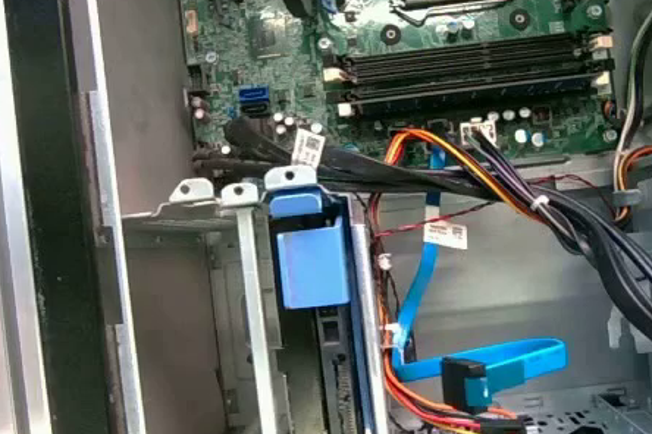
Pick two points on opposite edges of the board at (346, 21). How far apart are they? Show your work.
Actual span ≈ 24.4 cm
Opposite edges: (184, 21), (608, 21)
Apparent span = 608 - 184 = 424 px
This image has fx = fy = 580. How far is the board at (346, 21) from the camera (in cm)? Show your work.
Distance = focal length · actual span / apparent span = 580 · 24.4 / 424 = 33.4 cm
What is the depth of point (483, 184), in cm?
28.3
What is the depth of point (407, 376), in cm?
25.4
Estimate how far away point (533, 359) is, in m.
0.18
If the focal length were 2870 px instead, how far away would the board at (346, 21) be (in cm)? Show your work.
Distance = focal length · actual span / apparent span = 2870 · 24.4 / 424 = 165.2 cm
